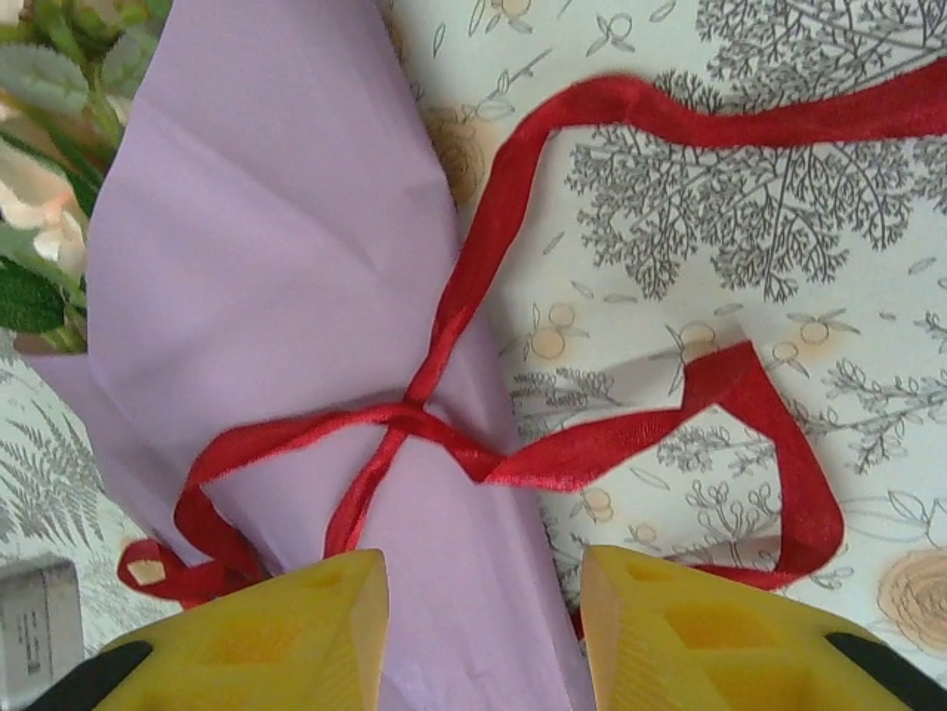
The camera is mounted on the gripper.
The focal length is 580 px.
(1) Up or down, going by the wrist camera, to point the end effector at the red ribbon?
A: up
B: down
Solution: A: up
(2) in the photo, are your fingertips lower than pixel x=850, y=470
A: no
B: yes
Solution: B: yes
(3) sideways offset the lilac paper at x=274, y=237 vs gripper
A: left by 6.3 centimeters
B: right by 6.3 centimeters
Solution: A: left by 6.3 centimeters
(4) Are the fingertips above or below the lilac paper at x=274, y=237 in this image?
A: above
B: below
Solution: B: below
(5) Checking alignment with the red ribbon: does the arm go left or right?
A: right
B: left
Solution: A: right
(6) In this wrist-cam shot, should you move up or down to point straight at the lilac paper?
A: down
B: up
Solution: B: up
